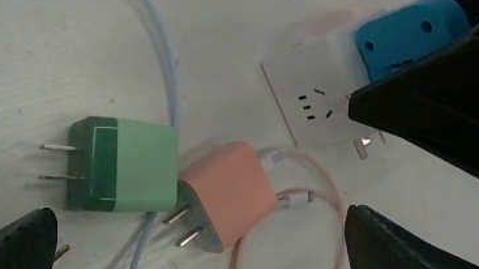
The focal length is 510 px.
Prompt: Compute the distance along the gripper's forward axis from the finger tips to the white plastic cube socket. I need it in cm. Round it. Write numbers in words.
Response: Fourteen centimetres

Prompt: how much to nudge the hand left or right for the white plastic cube socket
I need it in cm. Round it. Write numbers in words.
Response: Six centimetres right

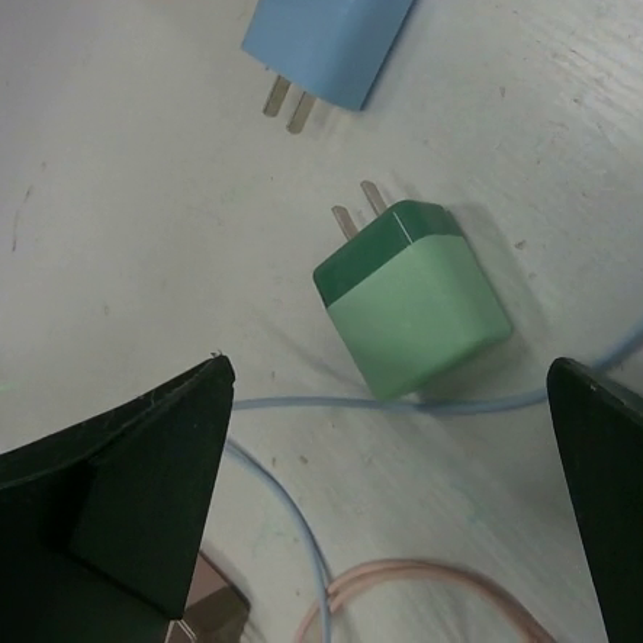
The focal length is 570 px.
Prompt: Compute the distance along the gripper's forward axis from the finger tips to the blue plug at column 333, row 5. I need it in cm. Round it. Write numbers in words.
Response: Eight centimetres

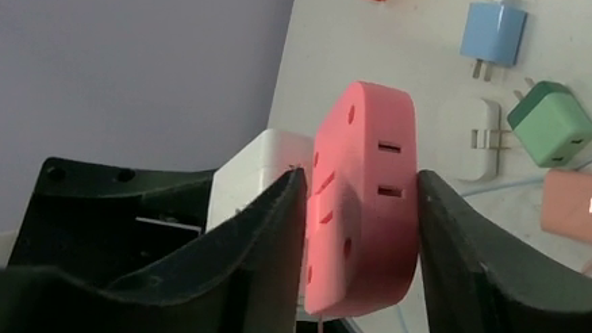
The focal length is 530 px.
Prompt: Compute the distance along the gripper's forward axis from the finger tips to the teal plug at column 550, row 123. I need it in cm. Round it. Write numbers in words.
Response: Thirteen centimetres

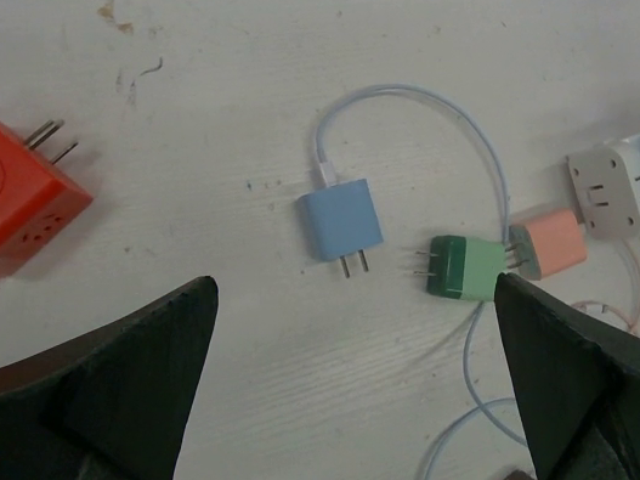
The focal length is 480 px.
Prompt: Compute the distance along the gripper's forward axis from the finger tips to the red cube socket. I need it in cm. Round it. Write numbers in words.
Response: Six centimetres

